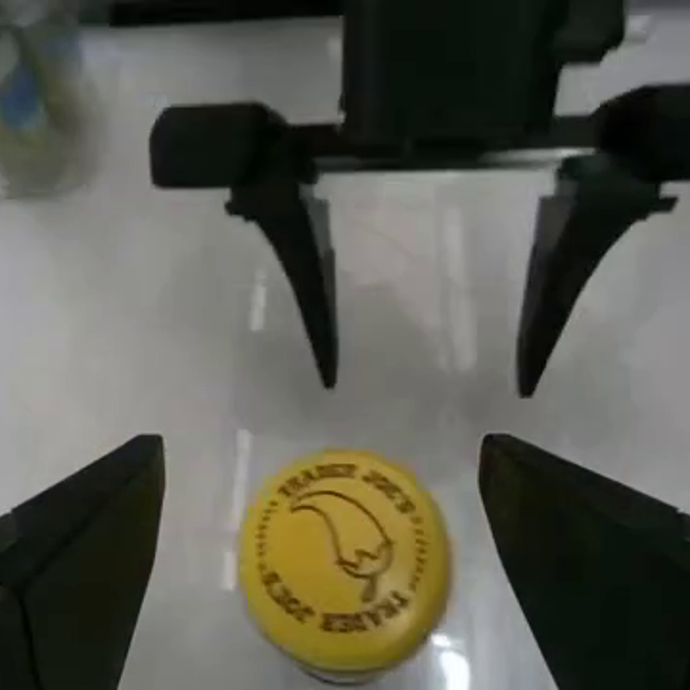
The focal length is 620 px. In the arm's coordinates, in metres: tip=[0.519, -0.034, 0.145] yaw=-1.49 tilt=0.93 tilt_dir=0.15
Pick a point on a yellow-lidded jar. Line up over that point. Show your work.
Yellow-lidded jar: at (349, 547)
Spot straight below the gripper: (327, 515)
Gap right in the image ≈ 0.004 m
Gap up in the image ≈ -0.006 m
Image right, in the arm's axes = (cos(yaw), sin(yaw)) = (cos(-1.49), sin(-1.49)) = (0.081, -0.997)
Image up, in the arm's axes = (-sin(yaw), cos(yaw)) = (0.997, 0.081)
Move = gap right × image right + gap up × image up = 0.004 × (0.081, -0.997) + (-0.006) × (0.997, 0.081) = (-0.006, -0.004) m
Goal = tip + move = (0.519, -0.034) + (-0.006, -0.004) = (0.513, -0.038) m
Distance to move = √((-0.006)² + (-0.004)²) = 0.007 m
Lined up to begin with (within 0.02 m)? 0.007 < 0.02, so yes
